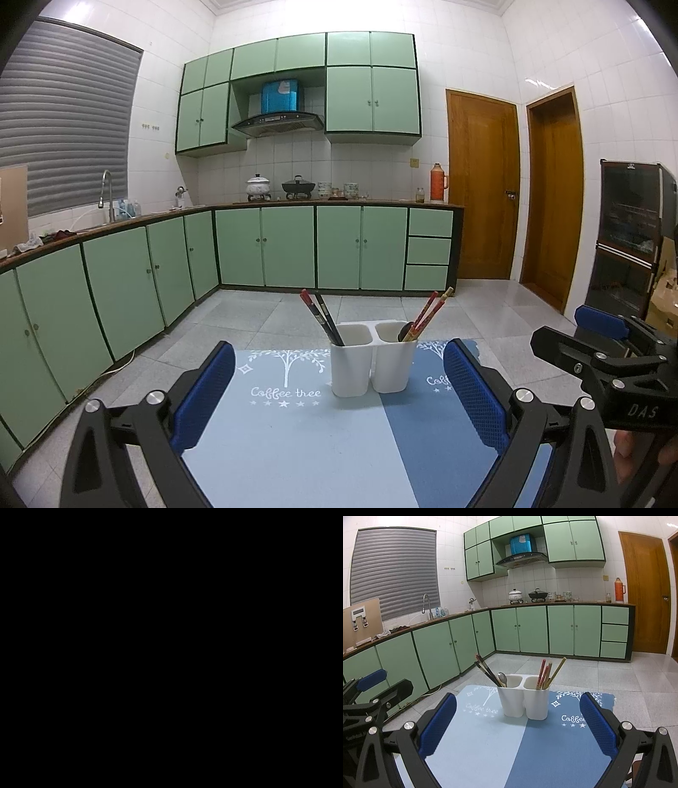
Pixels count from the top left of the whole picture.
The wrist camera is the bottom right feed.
Query: Measure how much further back the point at 453,645 is relative to the point at 428,654.
Result: My estimate is 0.28 metres.
Query: Measure how much further back the point at 427,687 is relative to the blue mat at 542,757.
Result: My estimate is 1.19 metres.
Query: Measure how much further back the point at 564,652 is relative to the point at 489,682.
Result: My estimate is 0.34 metres.
Query: Checking: how far is the point at 643,613 from my camera right now?
Result: About 1.62 metres from the camera.
